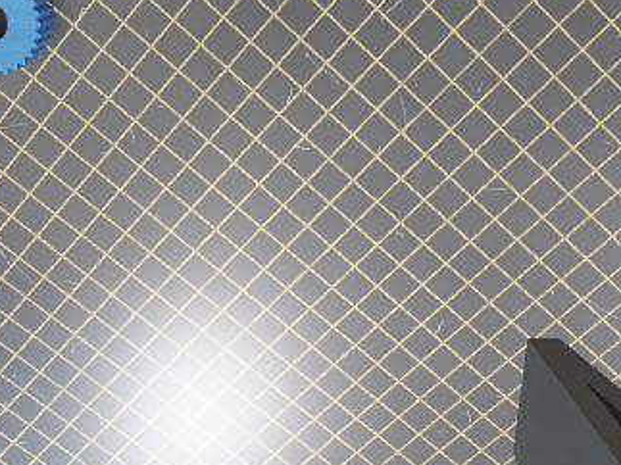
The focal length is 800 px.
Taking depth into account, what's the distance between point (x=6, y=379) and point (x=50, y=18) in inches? Approximately 6.1 inches.
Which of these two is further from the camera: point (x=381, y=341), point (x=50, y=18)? Point (x=381, y=341) is further.
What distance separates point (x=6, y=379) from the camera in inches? 13.0 inches from the camera.
